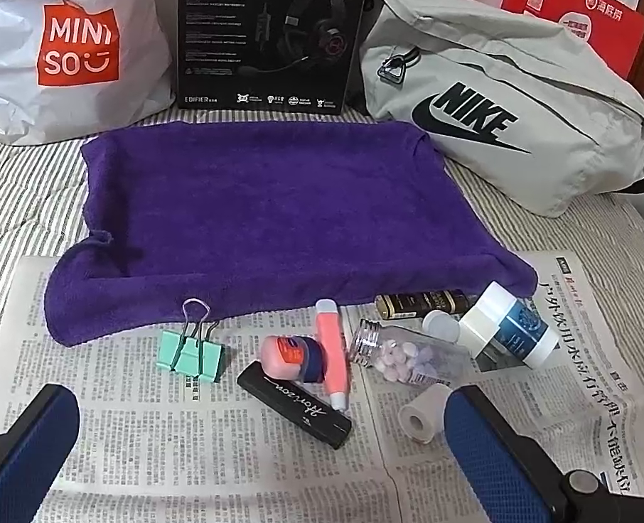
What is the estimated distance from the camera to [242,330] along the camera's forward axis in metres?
0.308

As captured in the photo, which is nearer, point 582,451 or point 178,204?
point 582,451

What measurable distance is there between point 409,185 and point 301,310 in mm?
207

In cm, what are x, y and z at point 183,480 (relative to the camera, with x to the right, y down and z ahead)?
(-7.7, 12.9, 22.3)

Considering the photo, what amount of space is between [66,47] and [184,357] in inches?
12.61

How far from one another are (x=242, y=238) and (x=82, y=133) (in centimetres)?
24.6

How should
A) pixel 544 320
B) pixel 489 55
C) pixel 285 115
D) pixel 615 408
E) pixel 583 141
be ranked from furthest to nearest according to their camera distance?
pixel 285 115, pixel 489 55, pixel 583 141, pixel 544 320, pixel 615 408

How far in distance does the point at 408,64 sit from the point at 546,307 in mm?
320

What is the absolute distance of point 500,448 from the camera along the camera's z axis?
8.3 centimetres

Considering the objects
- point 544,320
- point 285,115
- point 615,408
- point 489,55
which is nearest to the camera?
point 615,408

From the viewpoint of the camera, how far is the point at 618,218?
0.534 metres

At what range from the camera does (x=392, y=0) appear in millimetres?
426

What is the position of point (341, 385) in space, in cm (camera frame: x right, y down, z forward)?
(1.4, 8.2, 28.2)

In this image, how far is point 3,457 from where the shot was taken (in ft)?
0.205

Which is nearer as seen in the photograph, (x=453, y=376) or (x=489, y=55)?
(x=453, y=376)

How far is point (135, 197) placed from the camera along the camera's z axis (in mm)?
376

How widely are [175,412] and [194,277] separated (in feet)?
0.301

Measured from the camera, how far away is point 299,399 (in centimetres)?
26.8

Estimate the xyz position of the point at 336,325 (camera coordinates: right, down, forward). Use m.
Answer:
(0.011, 0.046, 0.314)

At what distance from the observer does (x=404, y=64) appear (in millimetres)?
487

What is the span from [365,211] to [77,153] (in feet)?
1.044

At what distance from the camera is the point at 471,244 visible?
38.0 centimetres
